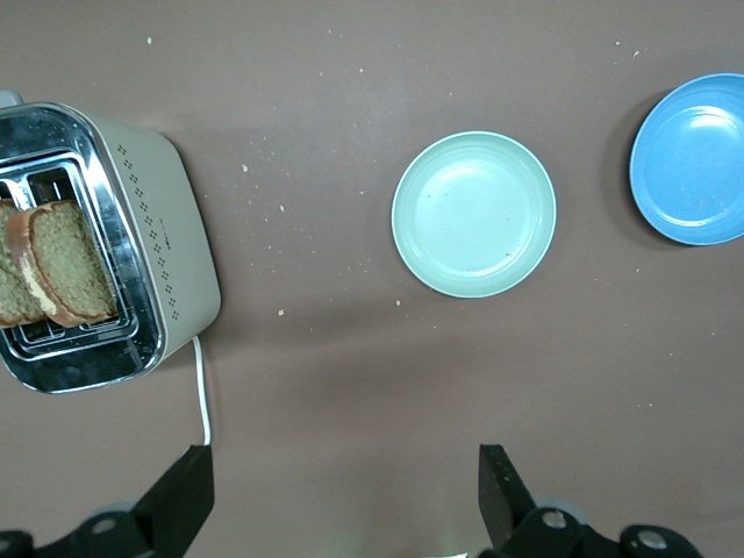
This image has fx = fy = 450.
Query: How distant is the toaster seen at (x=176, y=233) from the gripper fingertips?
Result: 0.376 metres
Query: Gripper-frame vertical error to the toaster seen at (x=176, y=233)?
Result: 0.088 metres up
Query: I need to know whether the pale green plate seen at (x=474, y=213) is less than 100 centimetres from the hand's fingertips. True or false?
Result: true
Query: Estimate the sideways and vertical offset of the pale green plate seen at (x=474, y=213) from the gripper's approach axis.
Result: 0.131 metres to the right, 0.114 metres up
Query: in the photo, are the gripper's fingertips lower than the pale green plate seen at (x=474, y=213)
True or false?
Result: true
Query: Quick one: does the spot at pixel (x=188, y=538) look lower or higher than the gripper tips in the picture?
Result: lower
